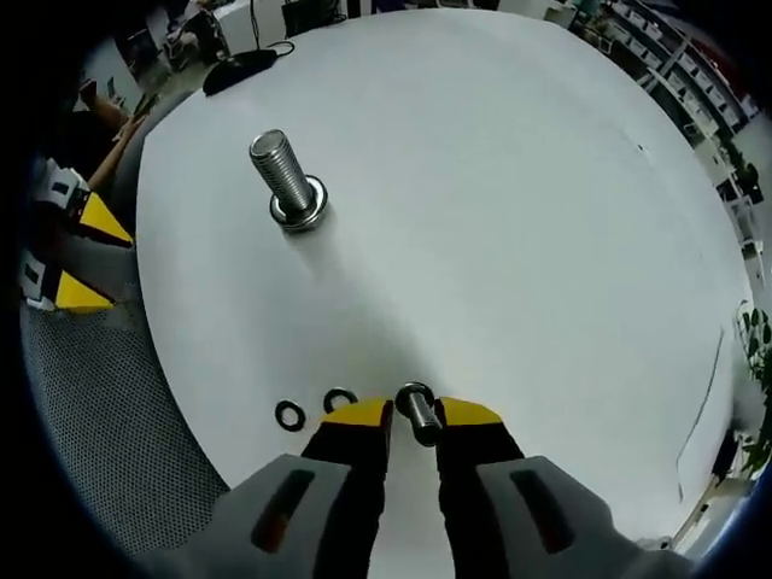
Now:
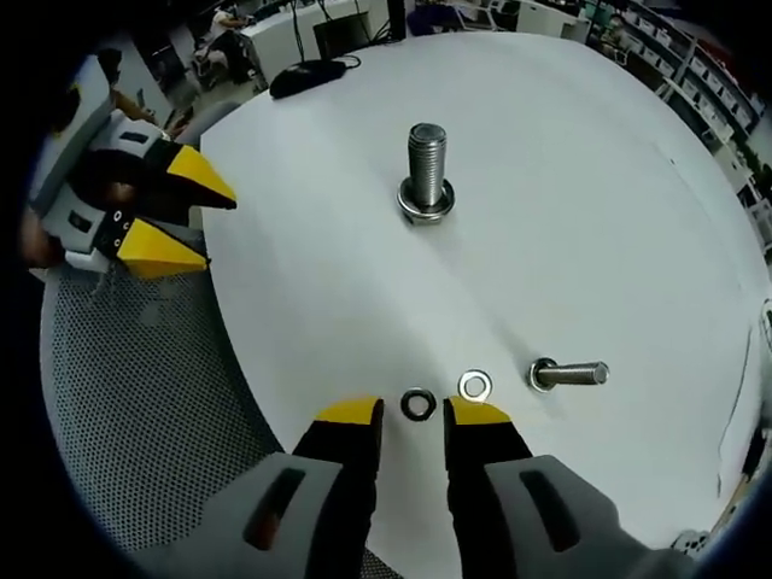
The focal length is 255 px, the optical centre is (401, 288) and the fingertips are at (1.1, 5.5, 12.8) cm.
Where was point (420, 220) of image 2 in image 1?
[290, 228]
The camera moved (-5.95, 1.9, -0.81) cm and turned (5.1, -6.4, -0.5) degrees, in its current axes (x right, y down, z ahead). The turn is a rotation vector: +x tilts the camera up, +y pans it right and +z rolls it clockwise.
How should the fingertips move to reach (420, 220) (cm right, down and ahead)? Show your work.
Match in image 1: (290, 228)
Lens distortion: too large to triangulate
Estimated depth ~ 16.1 cm
Right of the camera = (x - centre x) * depth / focal length = (420 - 401) * 16.1 / 255 = 1.2 cm
Down from the camera = (y - centre y) * depth / focal length = (220 - 288) * 16.1 / 255 = -4.3 cm
From the fingertips = (right, down, depth) - fingertips = (1.2, -4.3, 16.1) - (1.1, 5.5, 12.8) = (0.1, -9.8, 3.3) cm
If I closed now, would that point be between the fingertips? no
